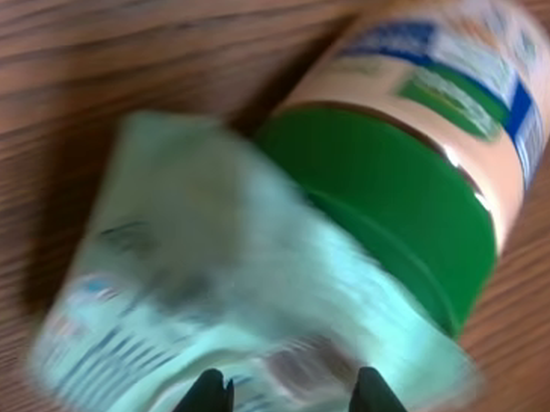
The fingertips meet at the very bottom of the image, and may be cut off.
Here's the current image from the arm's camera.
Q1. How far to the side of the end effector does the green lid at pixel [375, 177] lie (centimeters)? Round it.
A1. Right: 2 centimetres.

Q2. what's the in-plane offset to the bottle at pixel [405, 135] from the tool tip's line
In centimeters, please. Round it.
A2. Right: 3 centimetres / up: 4 centimetres.

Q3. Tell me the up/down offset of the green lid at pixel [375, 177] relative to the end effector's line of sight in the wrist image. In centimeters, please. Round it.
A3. Up: 3 centimetres.

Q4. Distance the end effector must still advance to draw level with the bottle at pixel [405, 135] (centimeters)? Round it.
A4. Around 5 centimetres.

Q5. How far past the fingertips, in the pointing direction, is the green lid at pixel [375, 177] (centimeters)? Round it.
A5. Around 4 centimetres.

